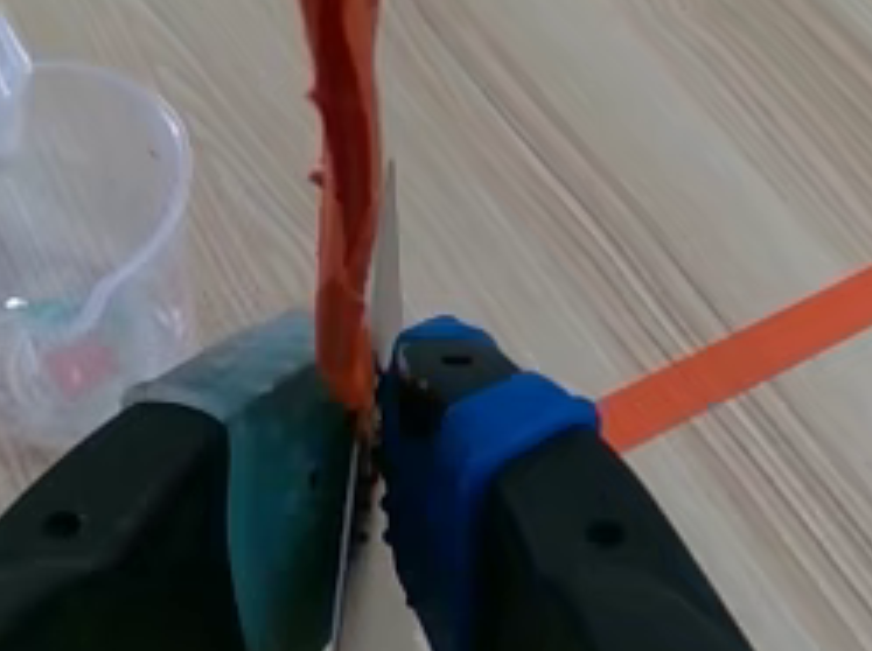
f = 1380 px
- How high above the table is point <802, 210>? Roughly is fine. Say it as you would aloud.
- zero millimetres
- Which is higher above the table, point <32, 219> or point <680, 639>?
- point <680, 639>
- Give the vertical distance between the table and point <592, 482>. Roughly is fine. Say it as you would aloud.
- two hundred ninety-five millimetres
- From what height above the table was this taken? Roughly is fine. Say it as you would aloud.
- three hundred eighty-two millimetres
